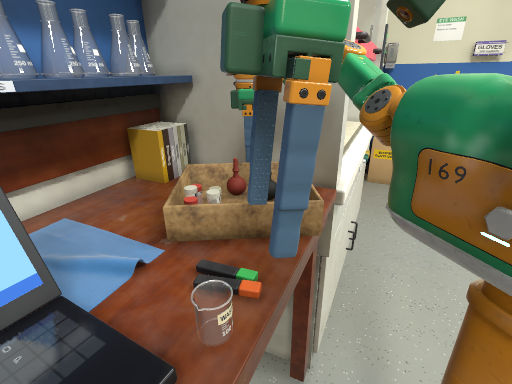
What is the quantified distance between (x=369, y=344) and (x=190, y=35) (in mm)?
1492

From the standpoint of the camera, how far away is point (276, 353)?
4.225 ft

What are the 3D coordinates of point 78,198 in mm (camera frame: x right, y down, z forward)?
(-528, 19, 847)

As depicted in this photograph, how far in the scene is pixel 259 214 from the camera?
60.9 centimetres

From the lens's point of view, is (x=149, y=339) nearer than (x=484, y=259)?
No

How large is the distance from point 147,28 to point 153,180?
1.700 feet

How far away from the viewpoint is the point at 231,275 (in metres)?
0.496

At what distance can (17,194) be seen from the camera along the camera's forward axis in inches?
27.67

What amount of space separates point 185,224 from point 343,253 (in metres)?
1.236

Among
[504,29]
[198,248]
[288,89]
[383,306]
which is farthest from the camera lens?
[504,29]

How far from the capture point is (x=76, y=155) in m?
0.806

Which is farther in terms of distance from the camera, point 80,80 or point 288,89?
point 80,80

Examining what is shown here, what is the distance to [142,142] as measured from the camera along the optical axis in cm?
93.1

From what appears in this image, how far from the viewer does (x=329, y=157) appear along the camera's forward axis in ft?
2.840

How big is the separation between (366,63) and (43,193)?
32.98 inches

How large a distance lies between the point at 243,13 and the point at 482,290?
579mm

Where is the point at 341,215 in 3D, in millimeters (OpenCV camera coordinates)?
(368, 101, 1225)

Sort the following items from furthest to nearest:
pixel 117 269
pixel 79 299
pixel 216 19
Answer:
pixel 216 19 > pixel 117 269 > pixel 79 299

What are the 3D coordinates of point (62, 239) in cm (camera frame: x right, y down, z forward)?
(-43.1, 10.6, 63.4)

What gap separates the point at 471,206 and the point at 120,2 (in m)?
1.057

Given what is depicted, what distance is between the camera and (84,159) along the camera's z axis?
0.829 m

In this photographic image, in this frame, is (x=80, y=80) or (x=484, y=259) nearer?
(x=484, y=259)

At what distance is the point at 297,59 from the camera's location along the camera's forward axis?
138 millimetres
